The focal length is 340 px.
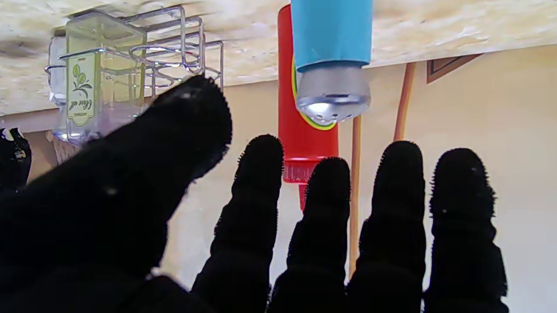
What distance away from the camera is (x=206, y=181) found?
0.548 m

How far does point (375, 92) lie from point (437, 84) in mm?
75

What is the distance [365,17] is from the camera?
15.9cm

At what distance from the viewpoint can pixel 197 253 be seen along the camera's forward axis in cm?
55.9

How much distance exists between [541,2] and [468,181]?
0.228m

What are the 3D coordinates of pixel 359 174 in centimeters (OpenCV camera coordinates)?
(10.8, 2.4, 43.9)

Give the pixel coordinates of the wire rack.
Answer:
(174, 47)

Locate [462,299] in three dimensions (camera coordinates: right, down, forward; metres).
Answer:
(0.054, 0.041, 0.095)

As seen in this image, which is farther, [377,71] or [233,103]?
[233,103]

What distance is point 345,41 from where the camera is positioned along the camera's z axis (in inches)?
6.09

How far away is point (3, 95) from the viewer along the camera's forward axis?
58.9 cm

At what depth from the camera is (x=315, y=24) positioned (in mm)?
159

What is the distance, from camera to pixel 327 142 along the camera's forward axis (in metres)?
0.244

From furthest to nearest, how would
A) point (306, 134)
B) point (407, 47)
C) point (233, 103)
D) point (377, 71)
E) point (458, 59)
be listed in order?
point (233, 103)
point (377, 71)
point (458, 59)
point (407, 47)
point (306, 134)

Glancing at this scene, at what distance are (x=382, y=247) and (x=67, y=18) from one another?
0.963 feet

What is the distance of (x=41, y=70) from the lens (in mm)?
422

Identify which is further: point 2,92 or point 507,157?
point 2,92

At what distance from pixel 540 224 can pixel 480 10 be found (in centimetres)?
23.2
